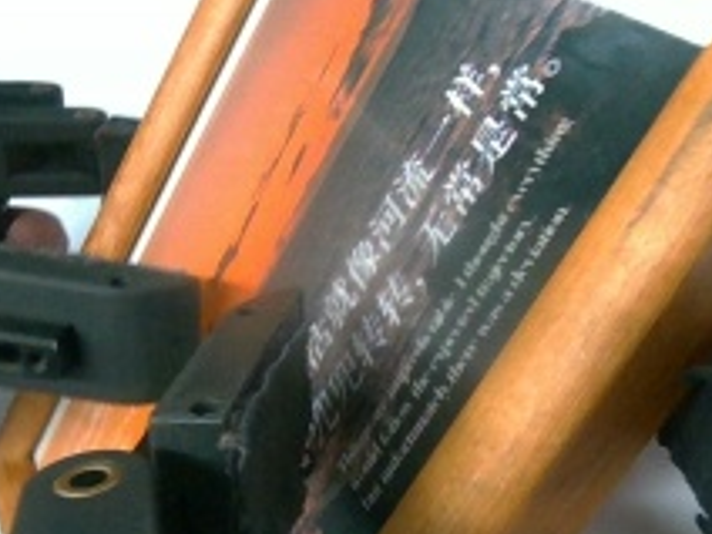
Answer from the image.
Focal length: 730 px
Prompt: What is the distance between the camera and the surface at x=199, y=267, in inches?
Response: Close to 5.1 inches.

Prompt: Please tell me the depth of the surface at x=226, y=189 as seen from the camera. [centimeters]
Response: Close to 12.7 centimeters.

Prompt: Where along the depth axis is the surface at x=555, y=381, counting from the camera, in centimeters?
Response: The camera is 6.6 centimeters from the surface at x=555, y=381.

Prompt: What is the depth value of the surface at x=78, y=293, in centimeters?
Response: About 11.7 centimeters from the camera.

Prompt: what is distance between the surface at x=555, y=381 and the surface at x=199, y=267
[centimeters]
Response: 7.9 centimeters or so.

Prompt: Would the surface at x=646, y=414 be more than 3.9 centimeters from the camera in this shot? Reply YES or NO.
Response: YES

